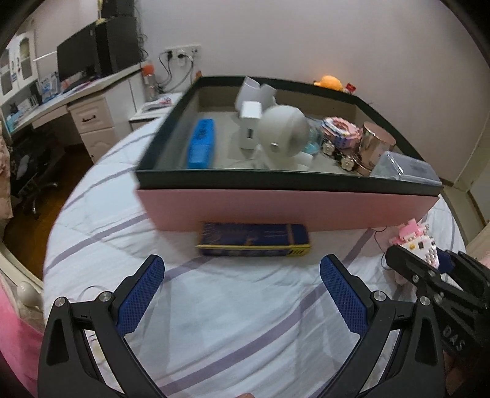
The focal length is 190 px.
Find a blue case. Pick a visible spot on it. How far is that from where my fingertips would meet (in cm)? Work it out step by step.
Where the fingertips would meet: pixel (239, 250), depth ≈ 13.1 cm
Blue case: pixel (201, 145), depth ≈ 18.1 cm
Forward = object depth - fingertip depth = 18.1 - 13.1 = 5.0 cm
Right of the fingertips ≈ -3.8 cm
Down from the fingertips ≈ -9.0 cm
Straight-line distance = √(forward² + right² + down²) = √(5.0² + (-3.8)² + (-9.0)²) = 11.0 cm
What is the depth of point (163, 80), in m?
1.033
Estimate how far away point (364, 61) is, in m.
0.815
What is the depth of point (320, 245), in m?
0.136
